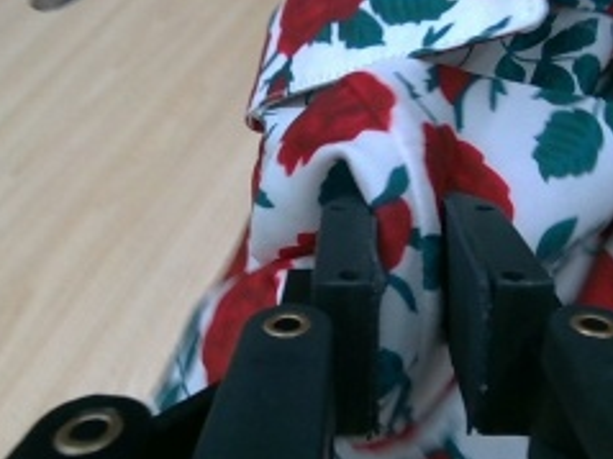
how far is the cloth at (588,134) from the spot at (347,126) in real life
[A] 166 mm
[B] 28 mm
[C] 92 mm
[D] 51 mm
D

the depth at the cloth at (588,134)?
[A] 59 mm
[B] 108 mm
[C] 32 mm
B

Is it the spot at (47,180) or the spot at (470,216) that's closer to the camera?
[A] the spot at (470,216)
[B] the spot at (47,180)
A

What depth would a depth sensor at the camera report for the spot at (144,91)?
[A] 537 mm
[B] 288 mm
B

